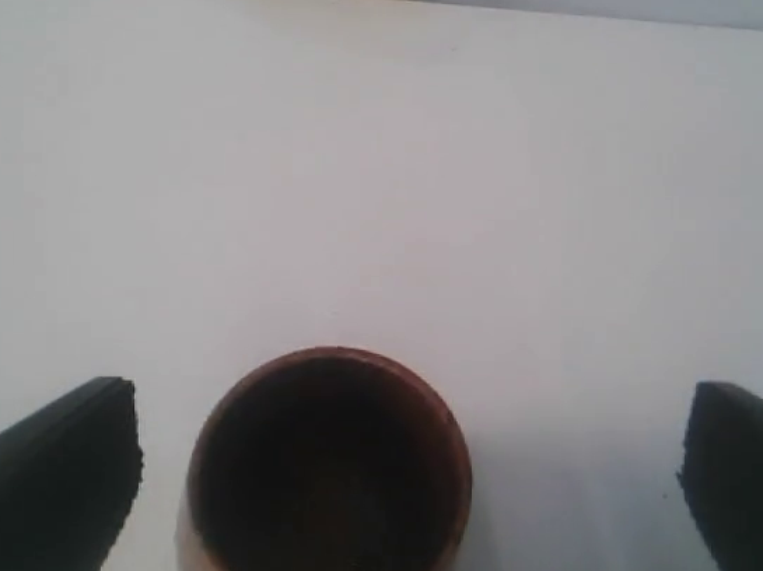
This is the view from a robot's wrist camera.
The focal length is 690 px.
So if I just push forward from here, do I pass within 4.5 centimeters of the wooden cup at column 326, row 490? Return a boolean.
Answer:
false
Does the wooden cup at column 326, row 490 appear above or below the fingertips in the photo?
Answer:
below
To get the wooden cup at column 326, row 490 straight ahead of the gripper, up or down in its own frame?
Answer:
down
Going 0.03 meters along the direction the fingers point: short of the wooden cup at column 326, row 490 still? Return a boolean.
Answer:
true
